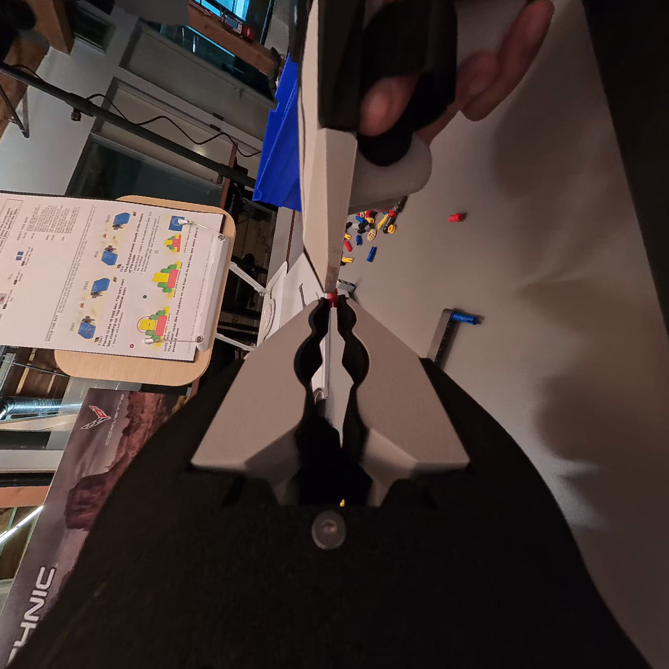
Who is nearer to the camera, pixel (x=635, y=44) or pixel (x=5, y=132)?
pixel (x=635, y=44)
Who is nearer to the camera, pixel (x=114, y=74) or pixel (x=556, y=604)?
pixel (x=556, y=604)
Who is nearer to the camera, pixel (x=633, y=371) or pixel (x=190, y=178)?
pixel (x=633, y=371)
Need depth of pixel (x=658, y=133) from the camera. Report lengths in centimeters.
10.2
